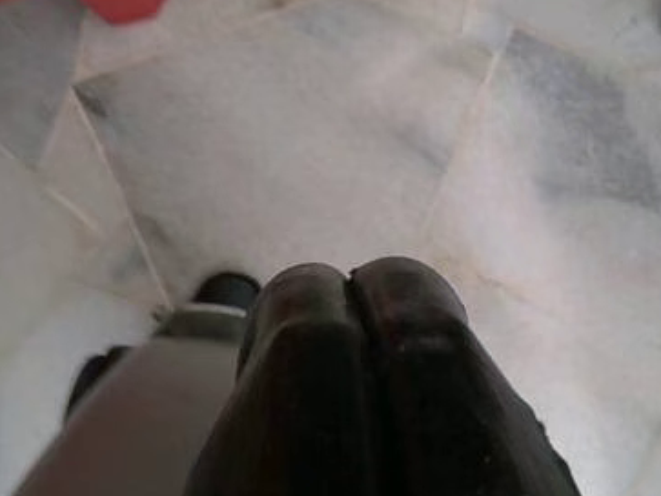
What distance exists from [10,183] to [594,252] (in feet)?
1.648

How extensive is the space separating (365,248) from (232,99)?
0.168m

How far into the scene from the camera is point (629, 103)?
63.6 centimetres

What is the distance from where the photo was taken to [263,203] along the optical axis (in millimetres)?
618

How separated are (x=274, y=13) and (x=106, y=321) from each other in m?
0.294

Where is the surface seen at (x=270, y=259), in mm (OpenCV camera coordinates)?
(-52, 10, 622)

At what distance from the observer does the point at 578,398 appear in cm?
64.8

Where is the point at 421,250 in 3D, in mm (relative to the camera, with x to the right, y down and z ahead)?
(77, 2, 630)

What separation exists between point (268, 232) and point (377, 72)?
16.4cm

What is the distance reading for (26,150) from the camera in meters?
0.603

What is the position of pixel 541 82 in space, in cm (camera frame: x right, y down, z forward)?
(18.1, -14.2, 62.7)

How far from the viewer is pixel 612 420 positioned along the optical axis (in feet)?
2.141

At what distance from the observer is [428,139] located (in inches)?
24.56

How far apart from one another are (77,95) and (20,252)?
13.9cm

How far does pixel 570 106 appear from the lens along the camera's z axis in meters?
0.631

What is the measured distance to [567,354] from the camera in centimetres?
64.6

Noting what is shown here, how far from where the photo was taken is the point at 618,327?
649 millimetres

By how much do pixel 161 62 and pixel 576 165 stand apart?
14.38 inches
